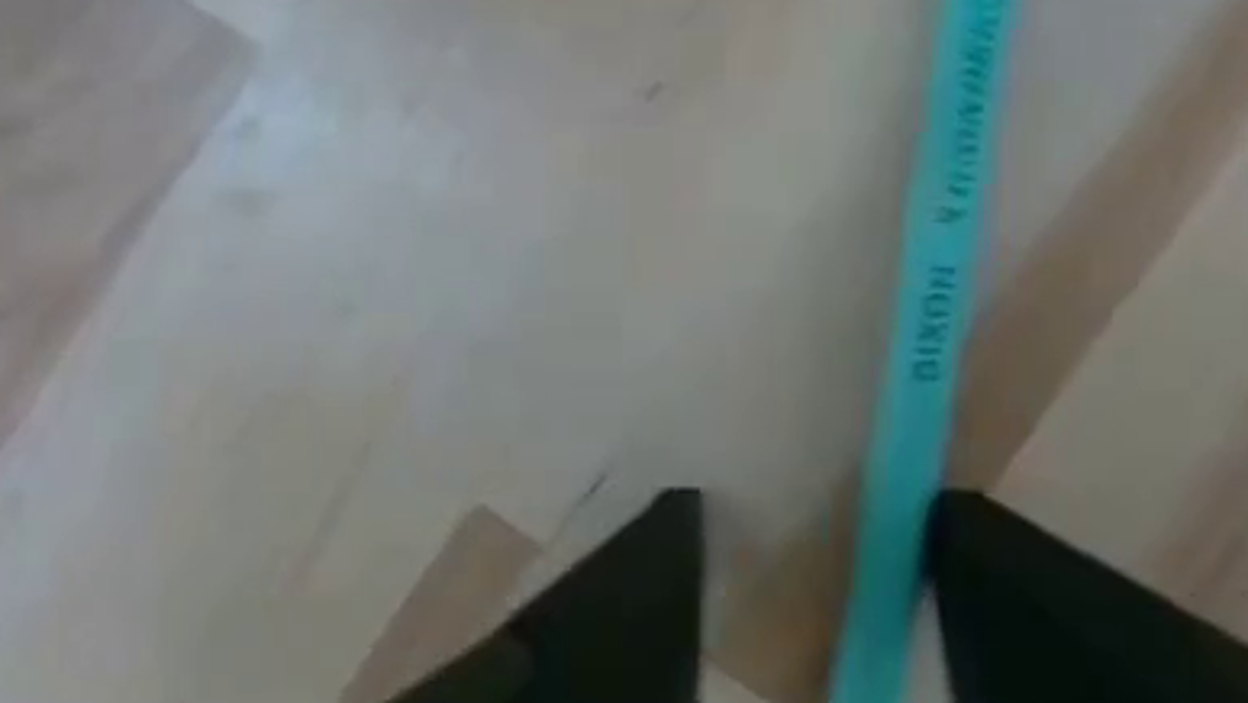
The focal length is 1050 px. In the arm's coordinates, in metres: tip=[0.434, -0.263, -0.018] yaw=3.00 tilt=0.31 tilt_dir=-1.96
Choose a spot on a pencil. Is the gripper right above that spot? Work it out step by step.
Pencil: pixel (936, 324)
Where the gripper would land: (829, 544)
Gap right in the picture ≈ 0.008 m
Gap up in the picture ≈ 0.023 m
Picture right, in the arm's axes = (cos(yaw), sin(yaw)) = (cos(3.00), sin(3.00)) = (-0.990, 0.141)
Picture up, in the arm's axes = (-sin(yaw), cos(yaw)) = (-0.141, -0.990)
Move = gap right × picture right + gap up × picture up = 0.008 × (-0.990, 0.141) + 0.023 × (-0.141, -0.990) = (-0.011, -0.022) m
Target = tip + move = (0.434, -0.263) + (-0.011, -0.022) = (0.423, -0.285) m
Distance to move = √((-0.011)² + (-0.022)²) = 0.025 m
Lined up (within 0.02 m)? 0.025 ≥ 0.02, so no
